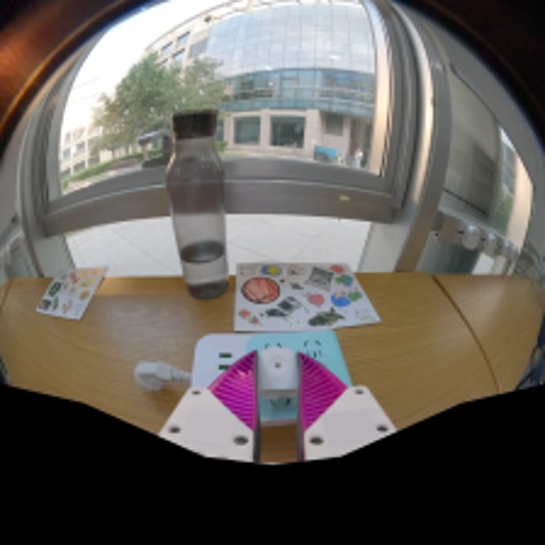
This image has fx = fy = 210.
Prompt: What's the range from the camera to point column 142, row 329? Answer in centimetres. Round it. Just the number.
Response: 24

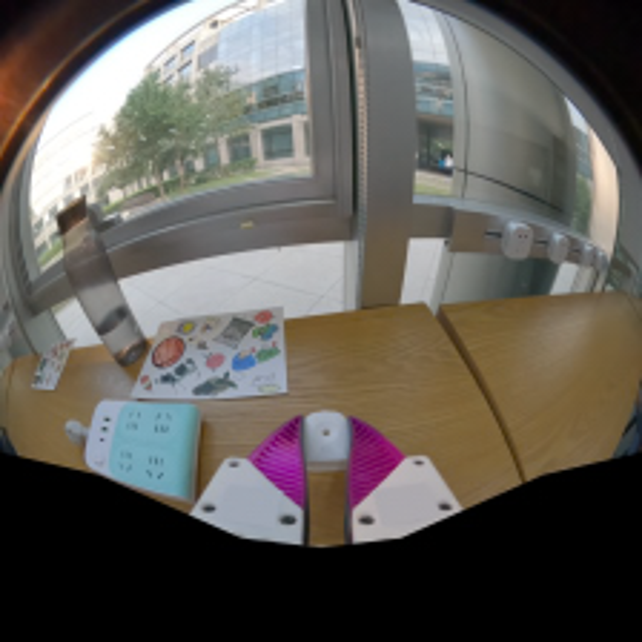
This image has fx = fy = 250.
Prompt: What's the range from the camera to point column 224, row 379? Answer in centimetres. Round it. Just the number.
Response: 27

